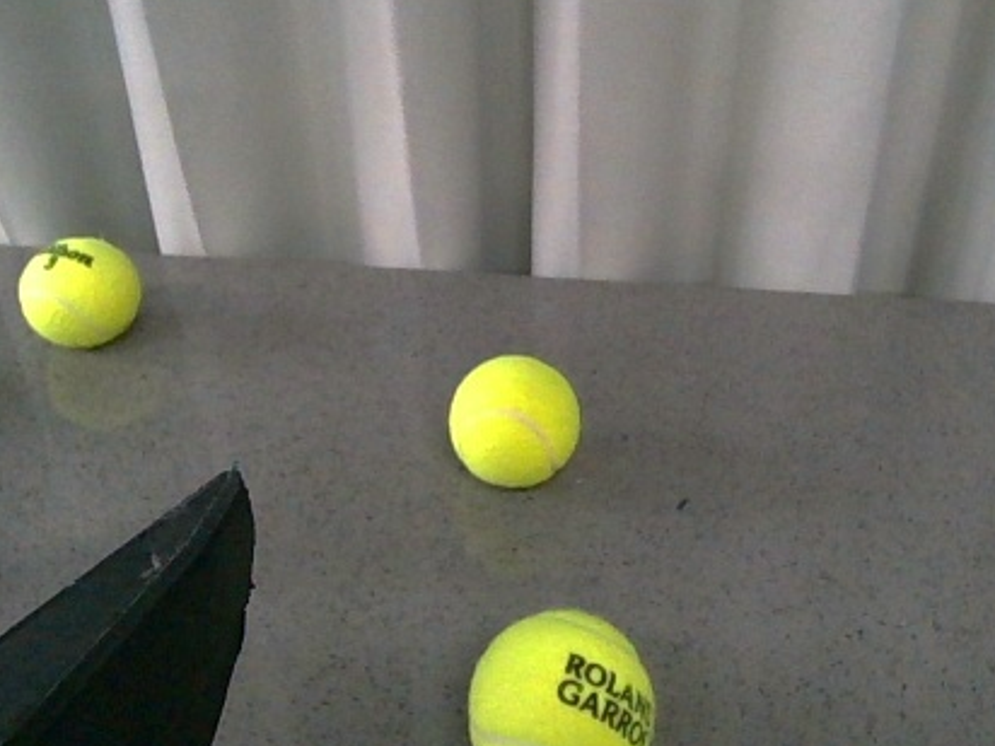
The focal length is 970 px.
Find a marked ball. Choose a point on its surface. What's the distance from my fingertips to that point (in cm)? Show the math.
Where the fingertips would meet: at (634, 505), depth ≈ 10.0 cm
Marked ball: at (559, 710), depth ≈ 32.6 cm
Forward = object depth − fingertip depth = 32.6 − 10.0 = 22.6 cm
Right of the fingertips ≈ -0.8 cm
Down from the fingertips ≈ 12.1 cm
Straight-line distance = √(forward² + right² + down²) = √(22.6² + (-0.8)² + 12.1²) = 25.6 cm
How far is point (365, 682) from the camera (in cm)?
40.2
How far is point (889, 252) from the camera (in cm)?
71.6
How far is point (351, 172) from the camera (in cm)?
70.2
